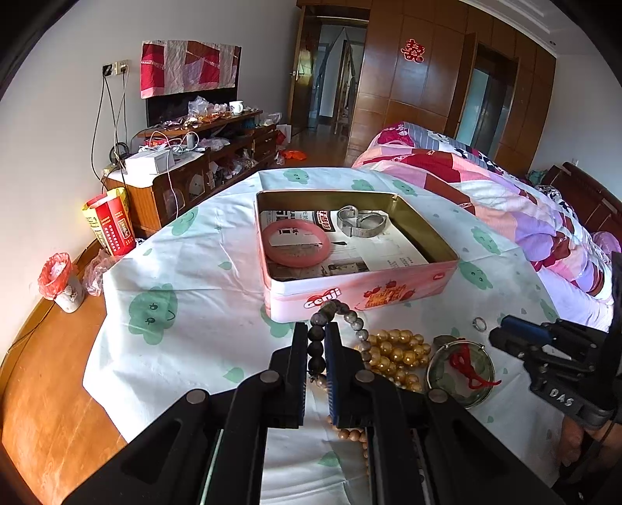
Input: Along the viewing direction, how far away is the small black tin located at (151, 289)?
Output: I can't find the small black tin in this picture.
